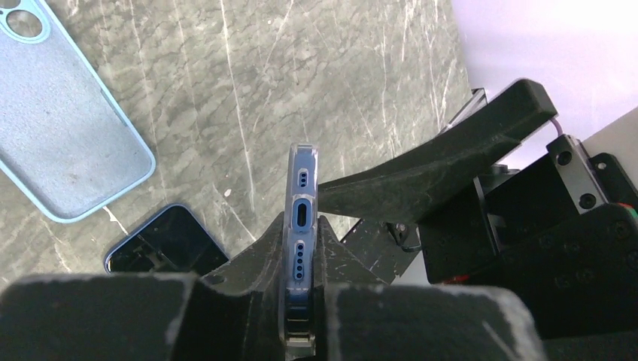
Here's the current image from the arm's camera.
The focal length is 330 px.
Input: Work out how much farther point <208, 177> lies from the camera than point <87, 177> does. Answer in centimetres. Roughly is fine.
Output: 6 centimeters, approximately.
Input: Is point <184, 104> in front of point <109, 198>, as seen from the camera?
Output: No.
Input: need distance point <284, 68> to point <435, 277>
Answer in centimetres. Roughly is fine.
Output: Close to 25 centimeters.
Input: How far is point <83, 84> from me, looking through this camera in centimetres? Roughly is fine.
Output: 22 centimeters or so.
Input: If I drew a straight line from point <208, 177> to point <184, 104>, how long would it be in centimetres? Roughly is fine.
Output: I'd say 6 centimeters.
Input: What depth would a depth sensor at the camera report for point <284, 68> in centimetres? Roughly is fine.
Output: It's about 33 centimeters away.
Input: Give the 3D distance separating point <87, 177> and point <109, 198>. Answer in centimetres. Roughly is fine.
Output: Estimated: 2 centimeters.
